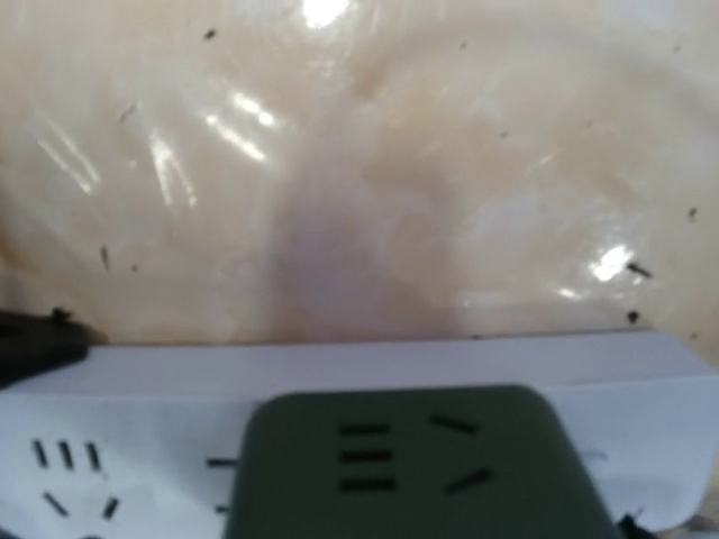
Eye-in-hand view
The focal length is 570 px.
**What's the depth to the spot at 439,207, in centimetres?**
12.8 cm

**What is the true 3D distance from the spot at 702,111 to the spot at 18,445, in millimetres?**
174 mm

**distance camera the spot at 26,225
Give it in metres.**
0.127 m

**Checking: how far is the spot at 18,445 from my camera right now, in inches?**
4.3 in

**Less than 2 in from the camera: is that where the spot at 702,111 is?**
no

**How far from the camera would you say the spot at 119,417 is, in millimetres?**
107 mm

